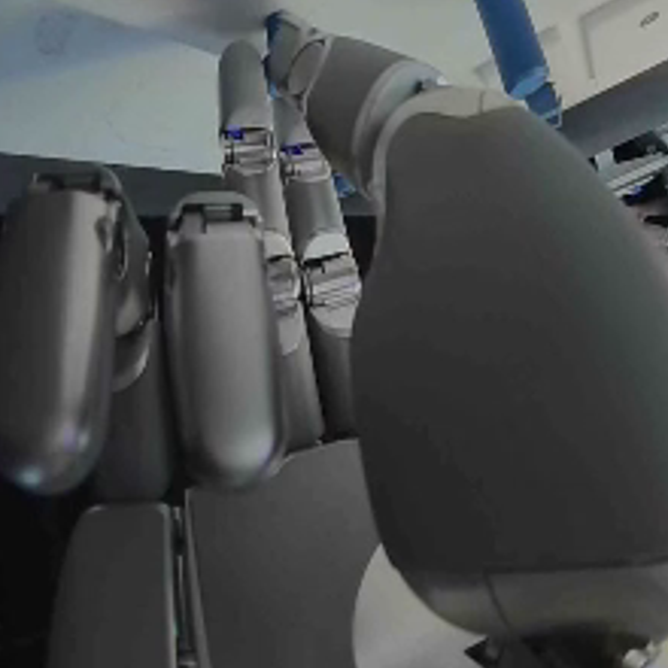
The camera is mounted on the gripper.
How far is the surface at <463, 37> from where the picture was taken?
16.3 cm from the camera.
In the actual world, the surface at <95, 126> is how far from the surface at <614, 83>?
Straight line: 37.8 cm.
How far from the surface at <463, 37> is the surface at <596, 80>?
Around 17.1 cm, point to point.
